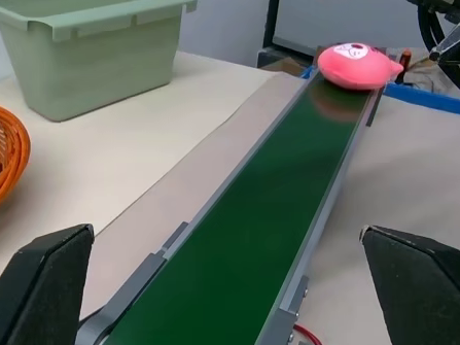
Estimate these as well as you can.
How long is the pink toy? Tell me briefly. Probably 9.8 centimeters.
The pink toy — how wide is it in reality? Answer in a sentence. My estimate is 6.3 centimeters.
